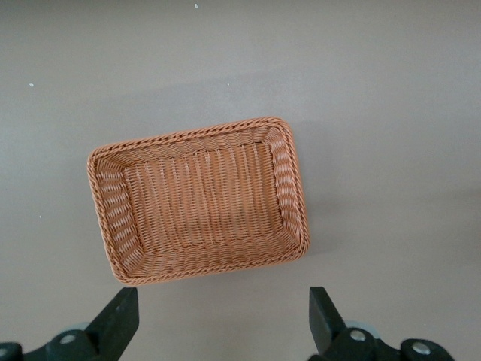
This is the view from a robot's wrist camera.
Question: How long is the wicker basket? No need to be exact.
Answer: About 345 mm

Question: Edge to edge, how wide is the wicker basket? No need to be exact.
Answer: About 240 mm

Question: please estimate depth for the wicker basket
No need to be exact.
Answer: About 487 mm

